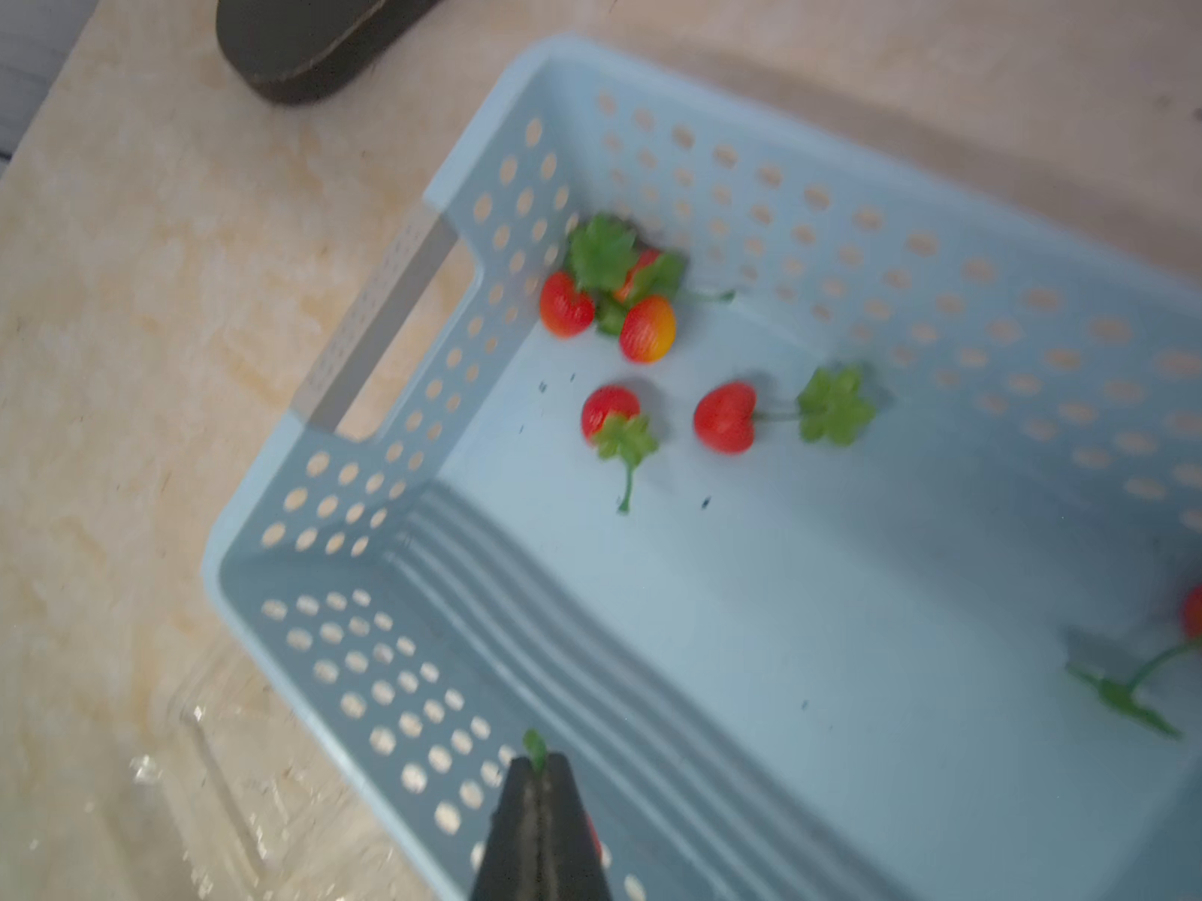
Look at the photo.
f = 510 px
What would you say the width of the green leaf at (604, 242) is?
2.7 cm
